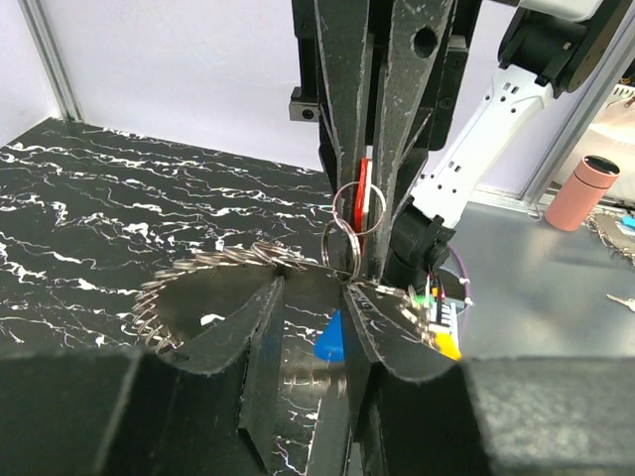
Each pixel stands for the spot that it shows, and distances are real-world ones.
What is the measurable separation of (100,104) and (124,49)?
15.9cm

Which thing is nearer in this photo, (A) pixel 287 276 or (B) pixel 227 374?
(B) pixel 227 374

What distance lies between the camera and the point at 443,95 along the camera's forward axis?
0.544ft

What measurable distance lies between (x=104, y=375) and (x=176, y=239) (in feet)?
2.037

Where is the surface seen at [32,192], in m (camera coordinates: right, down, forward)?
(-0.494, -0.084, 0.659)

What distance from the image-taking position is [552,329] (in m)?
0.570

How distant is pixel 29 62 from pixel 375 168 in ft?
3.033

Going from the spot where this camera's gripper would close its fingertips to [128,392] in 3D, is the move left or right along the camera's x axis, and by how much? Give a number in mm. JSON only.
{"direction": "left", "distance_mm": 17}

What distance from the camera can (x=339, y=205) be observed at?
135mm

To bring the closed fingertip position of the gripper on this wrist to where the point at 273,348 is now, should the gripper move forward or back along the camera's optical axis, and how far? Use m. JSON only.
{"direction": "back", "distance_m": 0.037}

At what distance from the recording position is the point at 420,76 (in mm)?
128

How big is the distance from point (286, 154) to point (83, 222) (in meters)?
0.408

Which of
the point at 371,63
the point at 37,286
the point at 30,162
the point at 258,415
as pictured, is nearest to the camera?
the point at 258,415

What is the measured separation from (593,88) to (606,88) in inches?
0.72

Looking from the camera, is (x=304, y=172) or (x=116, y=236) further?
(x=304, y=172)

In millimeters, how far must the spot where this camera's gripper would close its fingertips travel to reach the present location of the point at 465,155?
380

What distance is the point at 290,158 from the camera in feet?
2.741

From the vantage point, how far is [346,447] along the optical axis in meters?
0.425

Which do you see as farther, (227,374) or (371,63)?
(371,63)

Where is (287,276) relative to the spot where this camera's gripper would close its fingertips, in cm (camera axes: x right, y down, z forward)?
(-1.0, -0.6, -0.3)

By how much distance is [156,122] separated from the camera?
0.847 m

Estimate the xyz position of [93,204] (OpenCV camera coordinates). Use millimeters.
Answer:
(-385, -63, 655)

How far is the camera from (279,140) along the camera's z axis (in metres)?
0.815

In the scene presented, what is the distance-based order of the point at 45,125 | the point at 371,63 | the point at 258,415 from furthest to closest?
the point at 45,125 → the point at 371,63 → the point at 258,415

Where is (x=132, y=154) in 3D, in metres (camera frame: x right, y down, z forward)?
(-0.373, -0.175, 0.769)

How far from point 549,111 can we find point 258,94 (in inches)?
21.13

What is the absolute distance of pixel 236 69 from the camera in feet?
2.398
